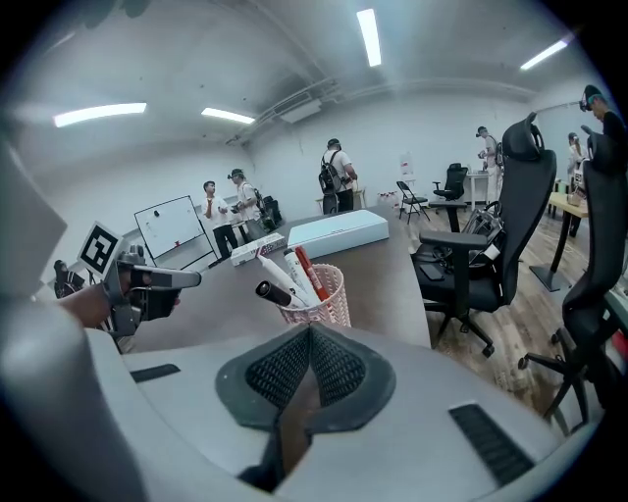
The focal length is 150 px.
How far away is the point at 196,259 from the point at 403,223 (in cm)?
432.2

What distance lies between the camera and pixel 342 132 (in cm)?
297.0

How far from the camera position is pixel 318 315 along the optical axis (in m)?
0.140

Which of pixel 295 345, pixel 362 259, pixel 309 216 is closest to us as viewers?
pixel 295 345

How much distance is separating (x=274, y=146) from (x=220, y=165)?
1.616 m

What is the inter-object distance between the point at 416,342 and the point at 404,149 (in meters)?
3.823

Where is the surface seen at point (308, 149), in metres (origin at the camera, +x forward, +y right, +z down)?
(3.459, -0.109, -2.583)

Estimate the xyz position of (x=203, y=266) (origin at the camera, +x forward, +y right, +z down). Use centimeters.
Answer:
(280.4, -238.6, 39.7)

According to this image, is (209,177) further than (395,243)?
Yes

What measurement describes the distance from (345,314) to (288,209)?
445.3cm

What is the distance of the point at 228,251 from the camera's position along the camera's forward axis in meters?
2.591

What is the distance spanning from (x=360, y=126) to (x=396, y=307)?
3965mm

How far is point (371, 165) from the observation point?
3026 millimetres

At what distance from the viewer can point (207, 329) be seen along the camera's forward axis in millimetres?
263

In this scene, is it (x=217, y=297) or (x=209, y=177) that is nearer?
(x=217, y=297)

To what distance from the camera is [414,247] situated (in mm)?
1745

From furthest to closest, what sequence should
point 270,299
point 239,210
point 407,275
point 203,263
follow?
point 203,263 > point 239,210 > point 407,275 > point 270,299

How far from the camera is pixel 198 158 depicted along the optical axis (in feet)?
8.959

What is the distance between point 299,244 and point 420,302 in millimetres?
340

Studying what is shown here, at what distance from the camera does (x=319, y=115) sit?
2971mm

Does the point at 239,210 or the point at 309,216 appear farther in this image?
the point at 309,216

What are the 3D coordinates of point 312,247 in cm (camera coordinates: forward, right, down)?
(45.2, -0.1, -0.2)

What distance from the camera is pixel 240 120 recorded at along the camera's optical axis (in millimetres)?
2322
